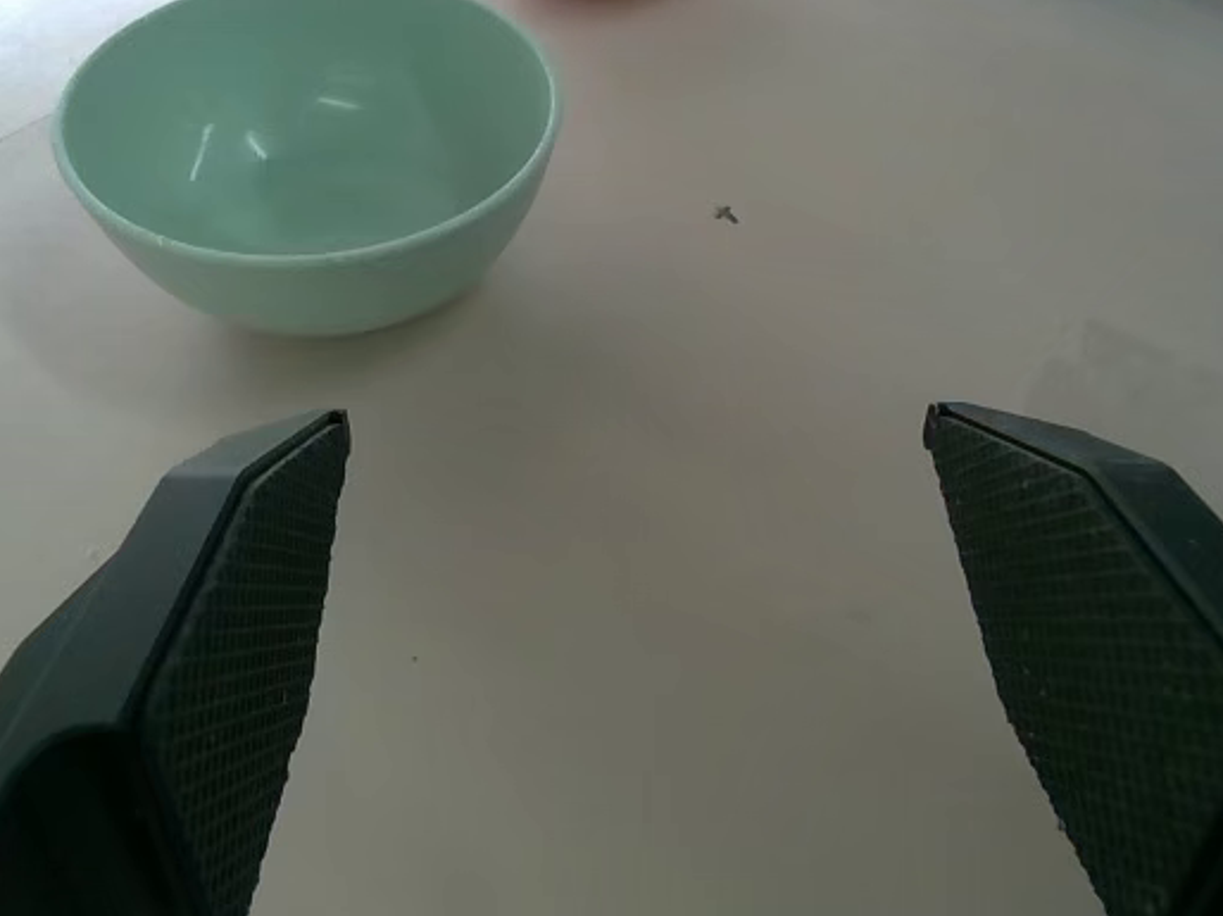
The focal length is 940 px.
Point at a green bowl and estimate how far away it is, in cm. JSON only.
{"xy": [308, 146], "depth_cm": 29.6}
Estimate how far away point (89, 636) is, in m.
0.06
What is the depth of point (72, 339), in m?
0.26
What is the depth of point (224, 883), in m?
0.07
